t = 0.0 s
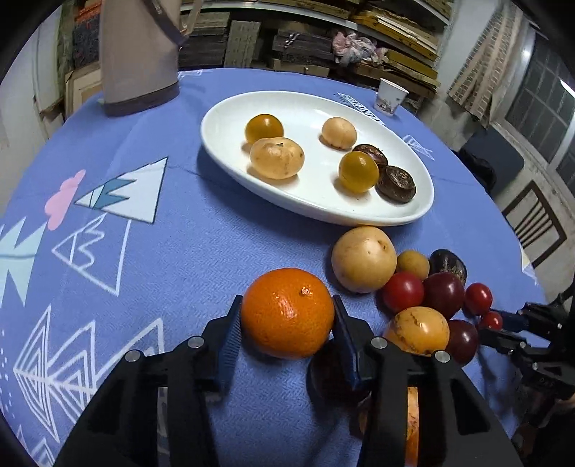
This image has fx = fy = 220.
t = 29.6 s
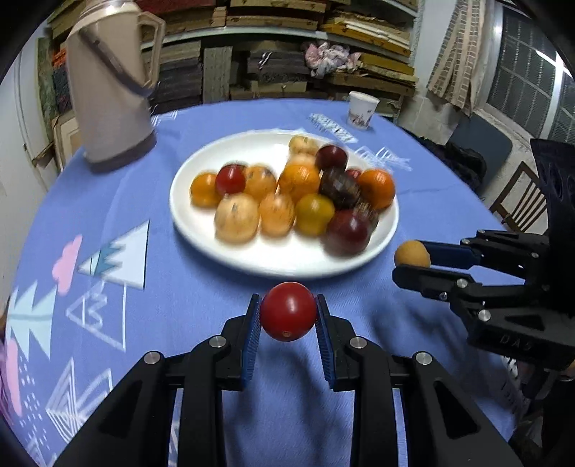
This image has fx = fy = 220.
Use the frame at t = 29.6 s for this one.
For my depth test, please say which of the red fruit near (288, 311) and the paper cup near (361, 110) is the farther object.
The paper cup
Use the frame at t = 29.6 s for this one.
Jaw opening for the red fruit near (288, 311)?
28 mm
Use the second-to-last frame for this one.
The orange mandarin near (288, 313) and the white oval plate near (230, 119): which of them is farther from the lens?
The white oval plate
